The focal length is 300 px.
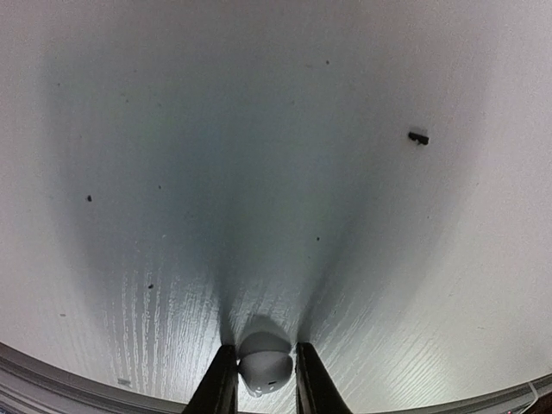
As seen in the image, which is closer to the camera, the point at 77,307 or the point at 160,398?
the point at 77,307

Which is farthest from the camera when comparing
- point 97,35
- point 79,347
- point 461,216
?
point 79,347

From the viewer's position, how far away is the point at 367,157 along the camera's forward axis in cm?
6.5

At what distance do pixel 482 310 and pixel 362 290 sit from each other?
6.5 cm

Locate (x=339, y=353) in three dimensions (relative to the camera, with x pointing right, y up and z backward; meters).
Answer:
(0.026, -0.054, -0.099)

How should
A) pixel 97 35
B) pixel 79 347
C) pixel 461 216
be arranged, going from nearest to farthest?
1. pixel 97 35
2. pixel 461 216
3. pixel 79 347

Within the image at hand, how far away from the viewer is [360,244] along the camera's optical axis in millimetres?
76

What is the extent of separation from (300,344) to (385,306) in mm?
31

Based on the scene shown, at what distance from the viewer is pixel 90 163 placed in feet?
0.202

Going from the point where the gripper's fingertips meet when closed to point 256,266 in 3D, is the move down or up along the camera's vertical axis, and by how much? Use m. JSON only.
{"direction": "up", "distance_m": 0.036}

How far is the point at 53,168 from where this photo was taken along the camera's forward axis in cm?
6.1

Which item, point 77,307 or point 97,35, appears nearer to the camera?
point 97,35

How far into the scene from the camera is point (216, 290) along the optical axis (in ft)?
0.264

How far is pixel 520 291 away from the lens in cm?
9.5

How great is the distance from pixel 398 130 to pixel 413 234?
3.0 centimetres

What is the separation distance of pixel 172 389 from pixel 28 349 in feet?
0.248

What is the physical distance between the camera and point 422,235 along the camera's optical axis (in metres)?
0.076

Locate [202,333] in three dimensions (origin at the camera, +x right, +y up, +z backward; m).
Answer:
(-0.022, -0.041, -0.090)

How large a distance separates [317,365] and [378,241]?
0.040 metres

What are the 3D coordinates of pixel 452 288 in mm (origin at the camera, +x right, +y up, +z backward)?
(64, -28, -88)

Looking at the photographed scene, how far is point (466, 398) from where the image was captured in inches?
5.81

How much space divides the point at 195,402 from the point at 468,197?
9.1 cm

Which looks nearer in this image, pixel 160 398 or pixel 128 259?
pixel 128 259

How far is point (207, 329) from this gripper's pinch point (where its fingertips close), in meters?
0.024

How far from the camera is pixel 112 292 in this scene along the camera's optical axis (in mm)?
80

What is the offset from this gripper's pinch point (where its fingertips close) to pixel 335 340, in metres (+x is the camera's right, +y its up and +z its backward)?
(0.024, 0.006, -0.002)

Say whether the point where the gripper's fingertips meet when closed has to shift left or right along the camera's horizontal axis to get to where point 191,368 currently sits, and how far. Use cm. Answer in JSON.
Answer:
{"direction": "left", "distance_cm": 2.9}
